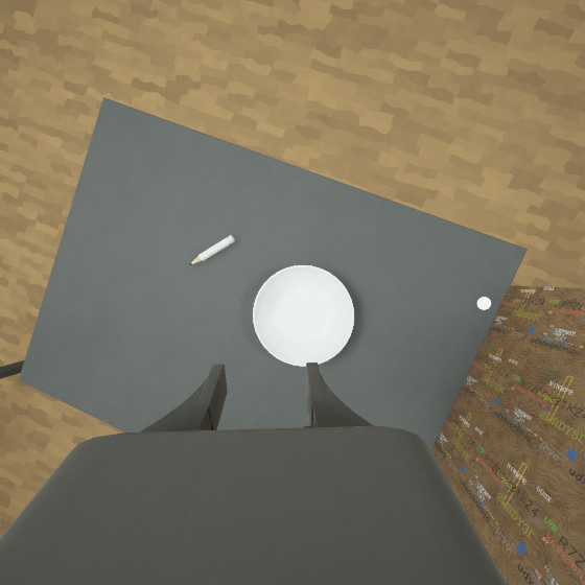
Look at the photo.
How far away from the viewer does the marker @ column 214, row 250 sit? -> Its depth is about 0.47 meters.
How far away from the viewer does point column 69, row 53 sit? -> Its depth is about 1.28 meters.
How far away from the viewer does the coin @ column 484, row 303 sit? -> Its depth is about 0.43 meters.
How far away from the viewer does the bowl @ column 303, row 316 sit? -> Its depth is about 0.47 meters.
How far away from the viewer does point column 39, row 236 sit? -> Its depth is about 1.35 meters.
How far away from the viewer does point column 51, row 146 sit? -> Its depth is about 1.32 meters.
Say which is nearer to the lens: point column 30, row 262 or point column 258, row 50. -> Point column 258, row 50, I think.
